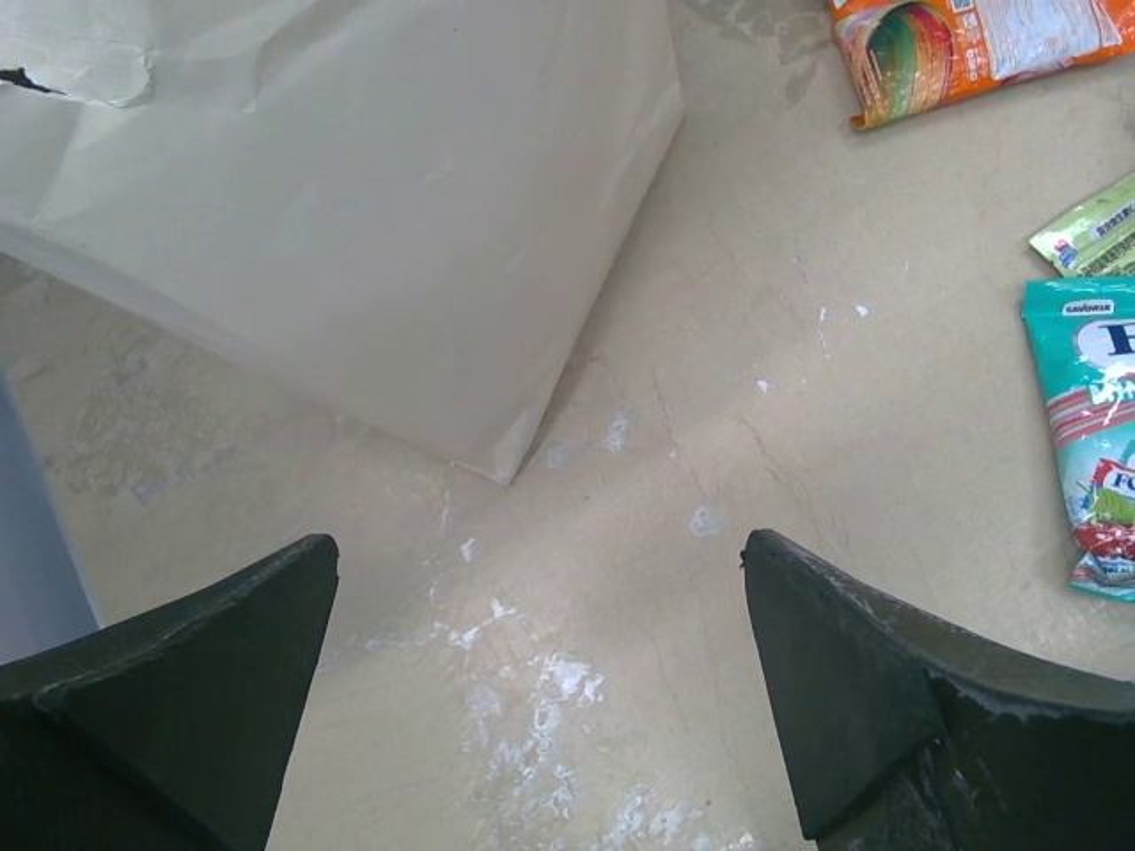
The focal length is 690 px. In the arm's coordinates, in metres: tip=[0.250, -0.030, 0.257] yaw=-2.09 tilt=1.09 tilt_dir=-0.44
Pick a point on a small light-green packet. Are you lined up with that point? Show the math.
Small light-green packet: at (1089, 243)
Where the gripper would land if it went straight down: (626, 583)
Offset right in the picture: about 0.260 m
Offset up in the picture: about 0.180 m
Picture right, in the arm's axes = (cos(yaw), sin(yaw)) = (cos(-2.09), sin(-2.09)) = (-0.496, -0.868)
Picture up, in the arm's axes = (-sin(yaw), cos(yaw)) = (0.868, -0.496)
Move = offset right * picture right + offset up * picture up = 0.260 * (-0.496, -0.868) + 0.180 * (0.868, -0.496) = (0.027, -0.315) m
New position = tip + move = (0.250, -0.030) + (0.027, -0.315) = (0.277, -0.345) m
Length of the move = sqrt(0.027^2 + (-0.315)^2) = 0.316 m
Lined up (within 0.02 m)? 0.316 >= 0.02, so no
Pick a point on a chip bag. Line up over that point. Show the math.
Chip bag: at (1082, 320)
Where the gripper would land if it went straight down: (626, 583)
Offset right in the picture: about 0.246 m
Offset up in the picture: about 0.132 m
Picture right, in the arm's axes = (cos(yaw), sin(yaw)) = (cos(-2.09), sin(-2.09)) = (-0.496, -0.868)
Picture up, in the arm's axes = (-sin(yaw), cos(yaw)) = (0.868, -0.496)
Move = offset right * picture right + offset up * picture up = 0.246 * (-0.496, -0.868) + 0.132 * (0.868, -0.496) = (-0.007, -0.279) m
New position = tip + move = (0.250, -0.030) + (-0.007, -0.279) = (0.243, -0.309) m
Length of the move = sqrt((-0.007)^2 + (-0.279)^2) = 0.279 m
Already lined up (within 0.02 m)? 0.279 >= 0.02, so no
